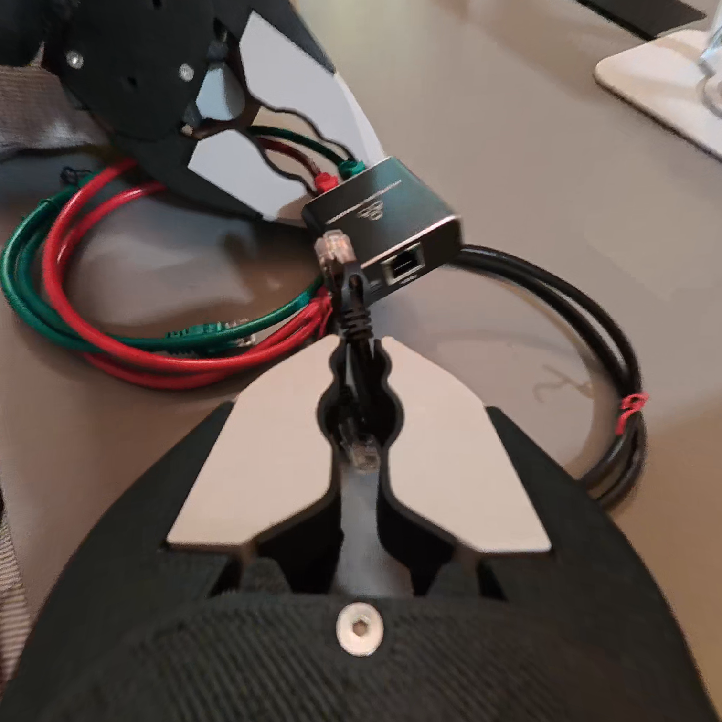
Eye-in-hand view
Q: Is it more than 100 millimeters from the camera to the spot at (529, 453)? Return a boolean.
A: False
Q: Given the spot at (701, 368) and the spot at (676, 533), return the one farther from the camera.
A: The spot at (701, 368).
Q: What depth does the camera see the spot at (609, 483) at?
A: Roughly 170 millimeters.
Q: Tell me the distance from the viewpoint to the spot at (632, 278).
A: Roughly 229 millimeters.
